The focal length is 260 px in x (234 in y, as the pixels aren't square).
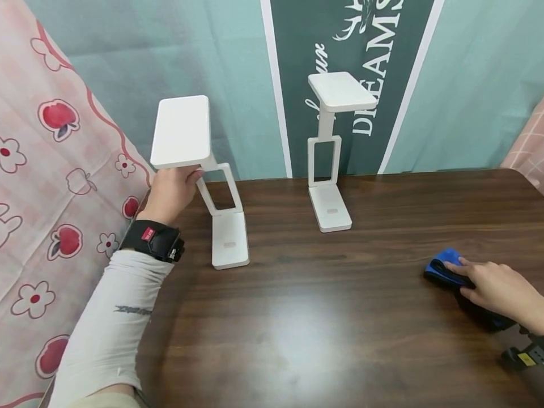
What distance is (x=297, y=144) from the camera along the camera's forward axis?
0.617 meters

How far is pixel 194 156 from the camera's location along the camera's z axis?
1.114 feet

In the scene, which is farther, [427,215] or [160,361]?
[427,215]

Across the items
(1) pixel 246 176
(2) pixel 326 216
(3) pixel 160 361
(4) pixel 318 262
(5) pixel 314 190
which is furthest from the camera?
(1) pixel 246 176

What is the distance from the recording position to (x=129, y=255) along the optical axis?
1.250 feet

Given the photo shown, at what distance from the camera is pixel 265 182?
0.728m

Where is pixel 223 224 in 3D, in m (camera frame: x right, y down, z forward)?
(-0.106, 0.051, 0.588)

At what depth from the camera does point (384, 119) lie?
56.3 centimetres

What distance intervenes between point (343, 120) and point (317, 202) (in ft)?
0.683

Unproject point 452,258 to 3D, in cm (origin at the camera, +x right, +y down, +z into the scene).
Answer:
(34.6, 11.7, 47.1)

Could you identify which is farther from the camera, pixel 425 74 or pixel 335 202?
pixel 335 202

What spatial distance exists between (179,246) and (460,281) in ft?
1.576

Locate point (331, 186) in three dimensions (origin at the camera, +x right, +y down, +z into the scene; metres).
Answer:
(0.148, -0.049, 0.637)

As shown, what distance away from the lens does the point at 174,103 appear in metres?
0.400

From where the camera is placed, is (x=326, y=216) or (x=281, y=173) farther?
(x=281, y=173)

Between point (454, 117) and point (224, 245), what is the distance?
0.595m

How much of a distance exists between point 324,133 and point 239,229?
0.953 ft

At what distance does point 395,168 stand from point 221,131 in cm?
45.8

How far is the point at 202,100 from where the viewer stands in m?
0.406

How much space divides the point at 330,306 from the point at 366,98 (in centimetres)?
38.4

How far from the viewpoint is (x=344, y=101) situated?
34.9cm

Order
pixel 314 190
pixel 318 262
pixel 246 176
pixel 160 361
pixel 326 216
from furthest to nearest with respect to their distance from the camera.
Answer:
pixel 246 176 → pixel 314 190 → pixel 326 216 → pixel 318 262 → pixel 160 361

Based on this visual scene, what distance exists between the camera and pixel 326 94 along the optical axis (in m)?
0.369
